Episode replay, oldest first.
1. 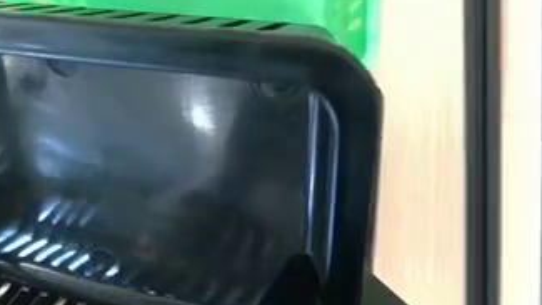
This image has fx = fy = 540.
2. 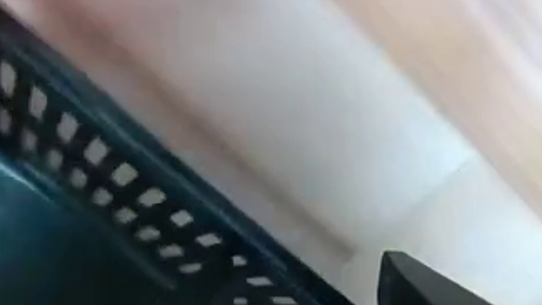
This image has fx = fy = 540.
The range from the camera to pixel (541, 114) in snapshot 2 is 12.8 centimetres.
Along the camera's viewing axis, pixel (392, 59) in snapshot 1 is 25.0 centimetres out.
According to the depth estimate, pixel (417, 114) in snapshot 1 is 25.3 centimetres from the camera.
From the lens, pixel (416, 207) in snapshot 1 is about 25.1 centimetres away.
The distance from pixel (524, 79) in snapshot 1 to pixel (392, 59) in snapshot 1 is 7.0 centimetres.
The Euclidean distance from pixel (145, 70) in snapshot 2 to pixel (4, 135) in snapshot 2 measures 4.3 centimetres.
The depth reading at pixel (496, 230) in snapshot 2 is 14.1 centimetres.
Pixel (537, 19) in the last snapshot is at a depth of 11.9 centimetres.
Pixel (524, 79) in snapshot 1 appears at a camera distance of 26.7 centimetres.
